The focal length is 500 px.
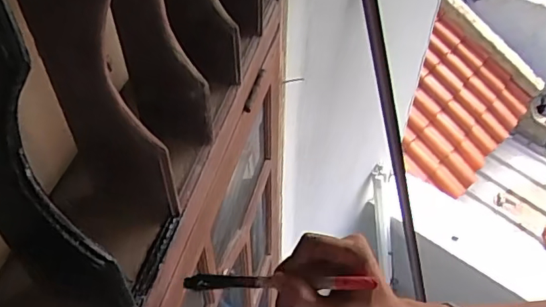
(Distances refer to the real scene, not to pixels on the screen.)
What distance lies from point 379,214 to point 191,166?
1.454m

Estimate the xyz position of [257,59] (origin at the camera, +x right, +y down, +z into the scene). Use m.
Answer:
(-0.020, -0.123, 0.654)

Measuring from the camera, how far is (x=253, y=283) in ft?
1.416

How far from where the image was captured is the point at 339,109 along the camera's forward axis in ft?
4.872

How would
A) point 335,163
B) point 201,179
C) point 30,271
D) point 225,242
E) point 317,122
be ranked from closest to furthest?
point 30,271 < point 201,179 < point 225,242 < point 317,122 < point 335,163

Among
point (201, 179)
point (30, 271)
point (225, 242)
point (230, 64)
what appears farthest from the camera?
point (225, 242)

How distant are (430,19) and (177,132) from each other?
4.261ft

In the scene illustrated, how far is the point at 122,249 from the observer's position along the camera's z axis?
0.442 metres

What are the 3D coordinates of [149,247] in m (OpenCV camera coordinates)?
(-0.110, 0.084, 0.445)

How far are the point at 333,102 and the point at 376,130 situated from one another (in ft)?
0.776

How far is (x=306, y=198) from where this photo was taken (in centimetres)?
170.9

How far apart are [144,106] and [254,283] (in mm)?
224

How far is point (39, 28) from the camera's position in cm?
33.9

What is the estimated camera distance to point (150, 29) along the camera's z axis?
45.4 cm

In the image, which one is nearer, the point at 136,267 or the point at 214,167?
the point at 136,267

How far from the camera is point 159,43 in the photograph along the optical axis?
18.30 inches

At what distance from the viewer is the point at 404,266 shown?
6.348 feet

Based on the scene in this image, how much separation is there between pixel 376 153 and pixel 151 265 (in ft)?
4.341

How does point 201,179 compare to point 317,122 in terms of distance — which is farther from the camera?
point 317,122

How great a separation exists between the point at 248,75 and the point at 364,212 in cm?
132.5

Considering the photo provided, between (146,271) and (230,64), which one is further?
(230,64)

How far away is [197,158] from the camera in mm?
512

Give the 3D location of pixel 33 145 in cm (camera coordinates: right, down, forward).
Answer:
(-21.5, -0.8, 44.8)
